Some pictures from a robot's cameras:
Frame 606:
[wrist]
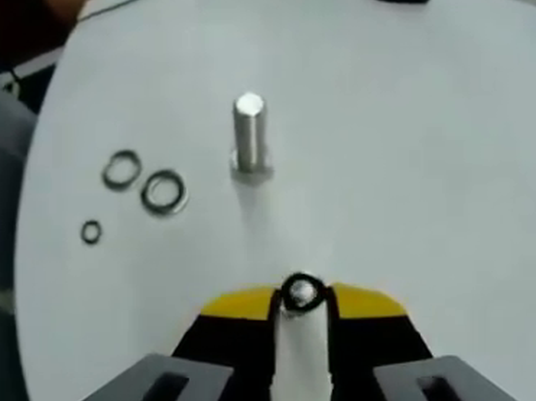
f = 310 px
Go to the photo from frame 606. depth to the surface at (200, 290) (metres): 0.186
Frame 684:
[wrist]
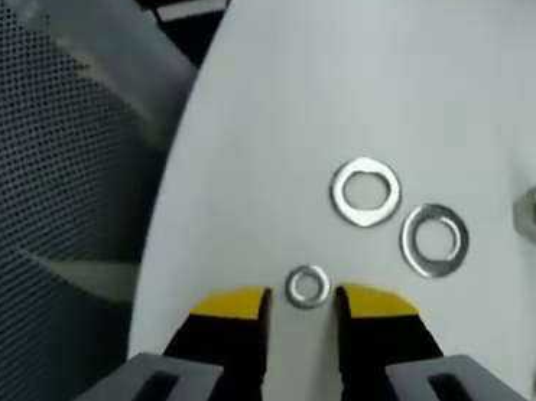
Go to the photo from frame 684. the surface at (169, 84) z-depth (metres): 0.187
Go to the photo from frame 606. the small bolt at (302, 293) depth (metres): 0.137
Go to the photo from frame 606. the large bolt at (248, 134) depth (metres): 0.179
